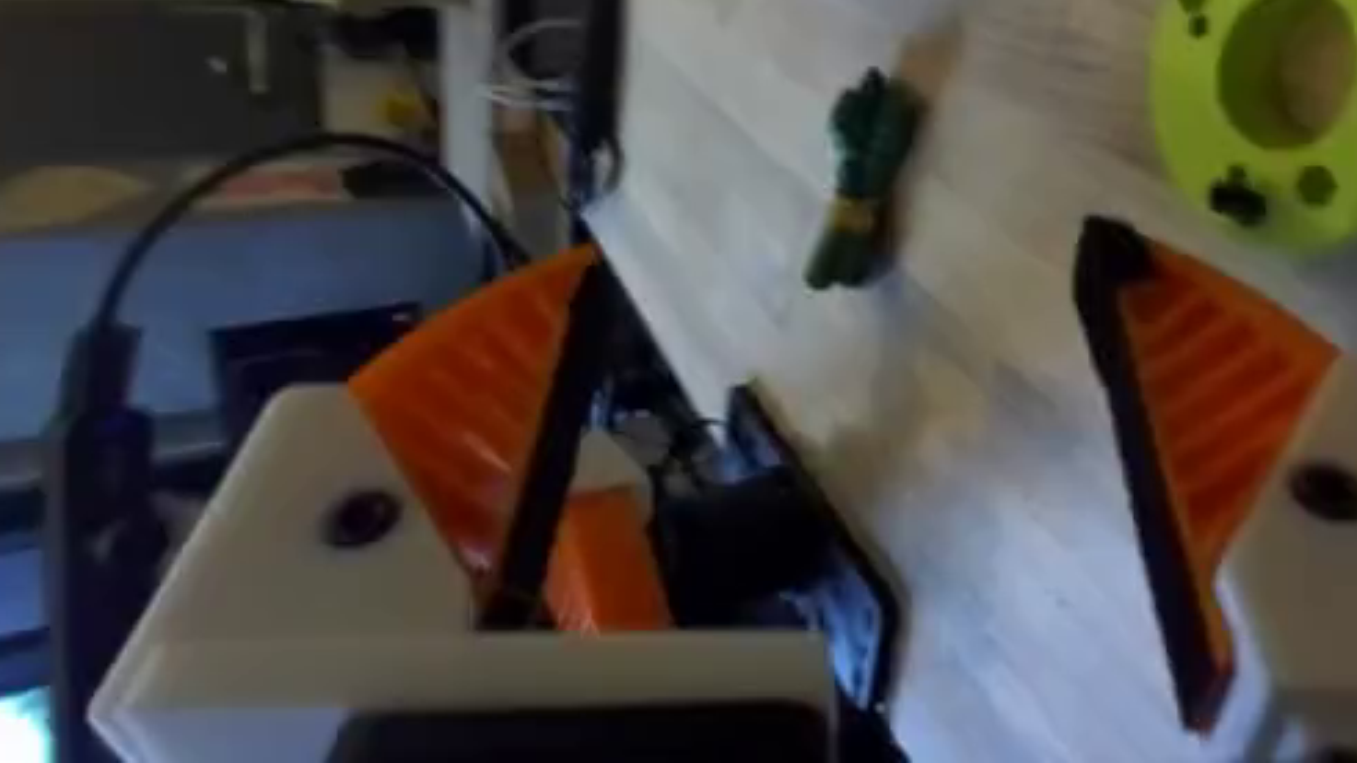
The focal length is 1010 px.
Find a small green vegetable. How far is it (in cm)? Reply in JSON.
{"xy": [866, 183], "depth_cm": 43.8}
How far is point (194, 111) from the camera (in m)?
4.17
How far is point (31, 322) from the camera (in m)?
2.82
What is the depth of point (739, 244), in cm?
63.1
